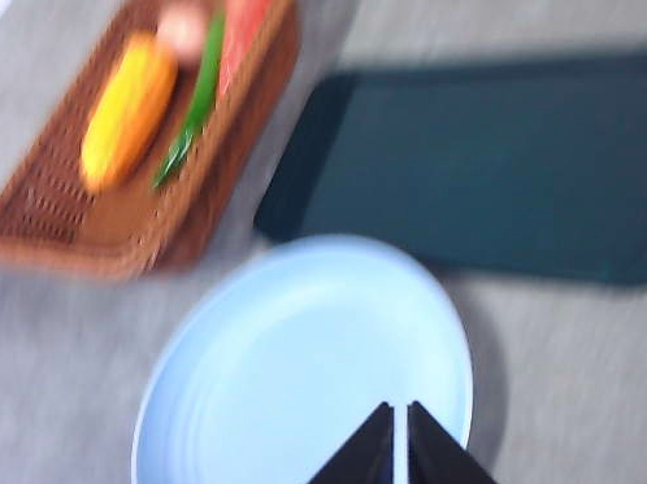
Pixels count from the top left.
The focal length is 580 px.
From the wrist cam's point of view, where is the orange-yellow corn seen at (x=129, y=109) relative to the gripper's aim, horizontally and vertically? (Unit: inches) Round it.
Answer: Move 8 inches to the left and 1 inch up to align with the orange-yellow corn seen at (x=129, y=109).
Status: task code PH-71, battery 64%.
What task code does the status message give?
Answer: The task code is PH-71.
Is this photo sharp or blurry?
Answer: The photo is noticeably blurry, with soft edges on the objects.
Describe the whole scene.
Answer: A light blue plate and a flat, dark tray sit on a grey surface, next to a brown basket. The basket holds a yellow corn-like item, a long green item, a red item and a pinkish round one. Dark gripper fingers show at the bottom edge.
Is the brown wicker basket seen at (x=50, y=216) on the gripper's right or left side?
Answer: My answer: left.
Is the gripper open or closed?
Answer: The gripper looks slightly open, with a narrow gap between its fingertips.
